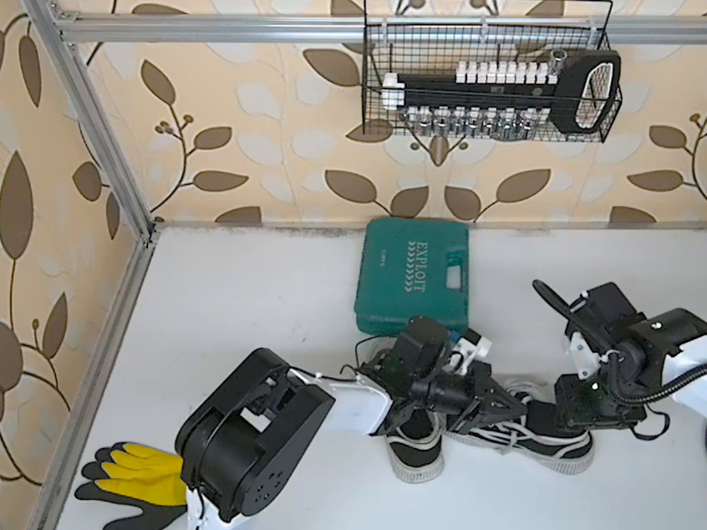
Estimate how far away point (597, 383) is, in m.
0.726
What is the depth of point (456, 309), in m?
1.041
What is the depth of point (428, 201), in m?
1.229
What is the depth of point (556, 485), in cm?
89.9
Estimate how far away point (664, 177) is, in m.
1.174
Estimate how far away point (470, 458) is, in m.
0.921
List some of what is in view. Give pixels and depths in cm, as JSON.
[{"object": "green plastic tool case", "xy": [412, 269], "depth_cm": 109.2}]
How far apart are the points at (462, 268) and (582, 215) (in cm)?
30.2
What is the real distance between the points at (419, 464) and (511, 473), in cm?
14.8
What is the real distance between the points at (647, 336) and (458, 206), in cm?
67.4
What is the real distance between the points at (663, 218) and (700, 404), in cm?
77.8
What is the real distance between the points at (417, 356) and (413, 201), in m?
0.520
